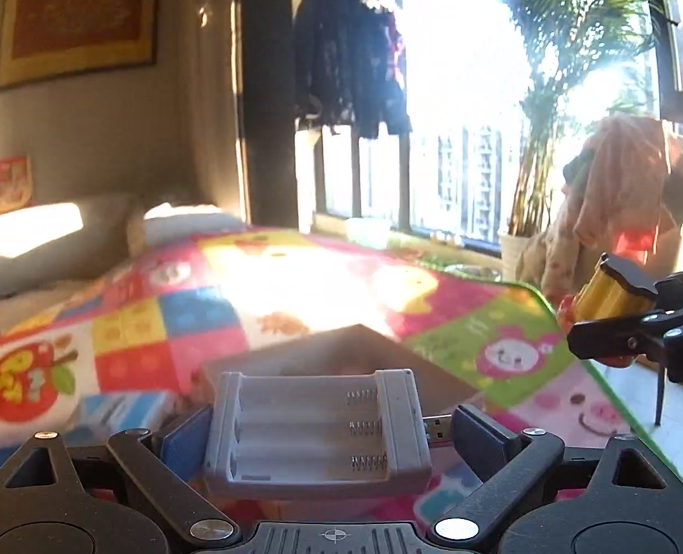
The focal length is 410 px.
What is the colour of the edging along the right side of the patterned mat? The edging along the right side of the mat is green.
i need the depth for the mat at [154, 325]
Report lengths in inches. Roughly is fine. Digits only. 19
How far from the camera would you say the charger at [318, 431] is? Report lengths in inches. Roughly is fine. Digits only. 5
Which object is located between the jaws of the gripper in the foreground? A battery charger with visible metal springs and a USB plug is located between the jaws.
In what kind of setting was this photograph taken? The photograph was taken in a sunlit indoor room with large windows overlooking tall buildings.
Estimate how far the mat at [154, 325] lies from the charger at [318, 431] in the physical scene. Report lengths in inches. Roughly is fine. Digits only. 17
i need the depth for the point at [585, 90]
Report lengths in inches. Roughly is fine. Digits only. 64
